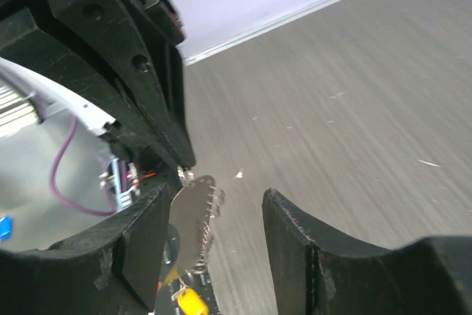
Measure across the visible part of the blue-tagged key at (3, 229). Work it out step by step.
True span ≈ 4.6 cm
Edge pixels: (3, 217), (3, 240)
Apparent span = 240 - 217 = 23 px
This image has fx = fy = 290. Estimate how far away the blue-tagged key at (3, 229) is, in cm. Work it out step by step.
Distance = focal length * true span / apparent span = 290 * 4.6 / 23 = 58.0 cm
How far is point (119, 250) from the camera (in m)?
0.078
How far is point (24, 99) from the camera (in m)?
0.676
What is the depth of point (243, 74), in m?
0.618
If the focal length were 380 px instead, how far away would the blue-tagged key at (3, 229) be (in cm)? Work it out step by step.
Distance = focal length * true span / apparent span = 380 * 4.6 / 23 = 76.0 cm
